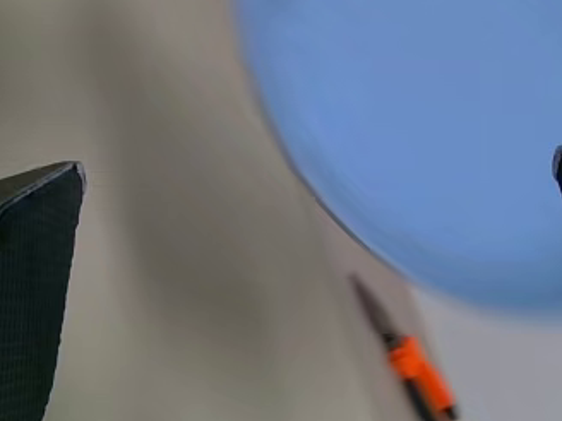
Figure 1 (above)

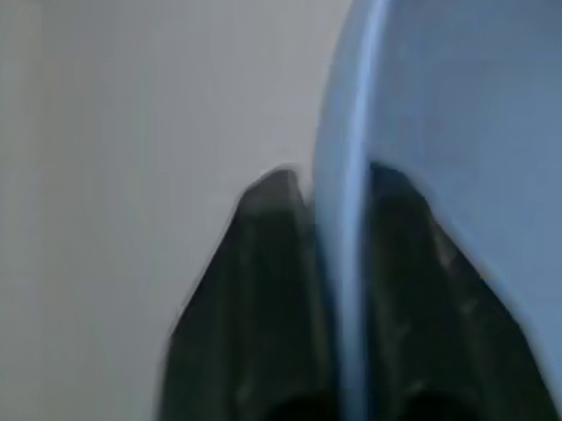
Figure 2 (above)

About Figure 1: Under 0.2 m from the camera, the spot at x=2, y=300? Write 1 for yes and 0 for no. 1
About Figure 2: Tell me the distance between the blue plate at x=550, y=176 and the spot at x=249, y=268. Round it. They're about 0.10 m apart.
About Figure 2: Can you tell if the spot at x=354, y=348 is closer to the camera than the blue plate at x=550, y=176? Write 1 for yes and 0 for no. 1
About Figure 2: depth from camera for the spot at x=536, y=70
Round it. Close to 0.15 m.
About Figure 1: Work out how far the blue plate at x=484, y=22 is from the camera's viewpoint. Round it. Its depth is about 0.24 m.
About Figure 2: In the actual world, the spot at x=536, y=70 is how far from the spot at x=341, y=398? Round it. I'd say 0.11 m.
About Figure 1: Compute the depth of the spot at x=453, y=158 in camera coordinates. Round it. Somewhere near 0.23 m.
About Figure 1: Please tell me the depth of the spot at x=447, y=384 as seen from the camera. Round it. 0.64 m, roughly.
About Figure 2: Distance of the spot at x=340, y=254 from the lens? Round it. Estimated at 0.07 m.
